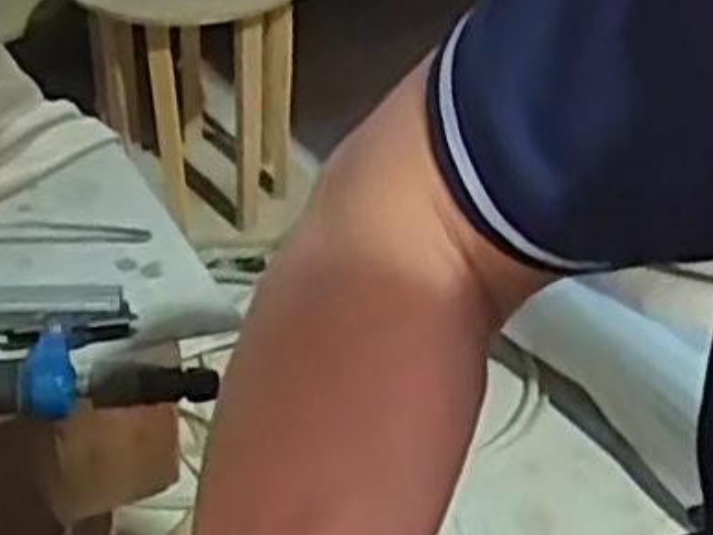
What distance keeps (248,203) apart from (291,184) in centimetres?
13.9

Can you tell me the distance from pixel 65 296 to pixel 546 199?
44.8 centimetres

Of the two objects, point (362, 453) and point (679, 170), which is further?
point (362, 453)

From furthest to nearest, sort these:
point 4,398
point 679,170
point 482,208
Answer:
point 4,398 > point 482,208 > point 679,170

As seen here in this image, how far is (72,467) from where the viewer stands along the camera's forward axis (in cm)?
74.0

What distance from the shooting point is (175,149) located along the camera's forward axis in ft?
4.857

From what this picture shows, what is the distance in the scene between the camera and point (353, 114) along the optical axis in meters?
1.809

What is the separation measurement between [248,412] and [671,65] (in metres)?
0.155

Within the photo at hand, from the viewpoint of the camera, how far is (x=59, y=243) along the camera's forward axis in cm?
81.1

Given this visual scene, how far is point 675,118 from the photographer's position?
0.319 meters

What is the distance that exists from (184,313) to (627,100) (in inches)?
18.11

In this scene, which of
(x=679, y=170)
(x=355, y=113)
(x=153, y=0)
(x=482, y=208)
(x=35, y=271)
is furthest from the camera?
(x=355, y=113)

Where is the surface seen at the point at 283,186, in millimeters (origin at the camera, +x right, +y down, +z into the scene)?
(-101, -110, 1598)

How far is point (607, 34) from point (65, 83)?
1294 millimetres

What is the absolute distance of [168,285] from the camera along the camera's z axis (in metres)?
0.772

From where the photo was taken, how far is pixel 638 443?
1.332m

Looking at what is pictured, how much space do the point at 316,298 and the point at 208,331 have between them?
1.248 feet

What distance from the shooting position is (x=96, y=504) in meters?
0.771

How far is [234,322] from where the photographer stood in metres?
0.747

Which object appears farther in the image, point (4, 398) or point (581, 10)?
point (4, 398)

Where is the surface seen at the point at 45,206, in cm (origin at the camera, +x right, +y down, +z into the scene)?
(-22.8, -4.4, 83.7)

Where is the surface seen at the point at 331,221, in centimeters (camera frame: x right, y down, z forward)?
(-0.9, -1.5, 38.8)

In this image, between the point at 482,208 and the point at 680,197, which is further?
the point at 482,208
